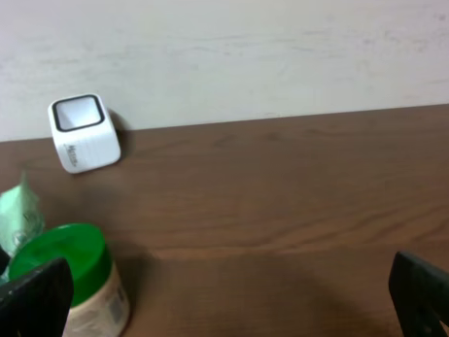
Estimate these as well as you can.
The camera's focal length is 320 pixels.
Query: how far ahead of the gripper tips is the green packet along its axis
Result: 13.2 cm forward.
Query: Left/right offset of the green packet with respect to the end effector?
Result: Best guess: 17.0 cm left.
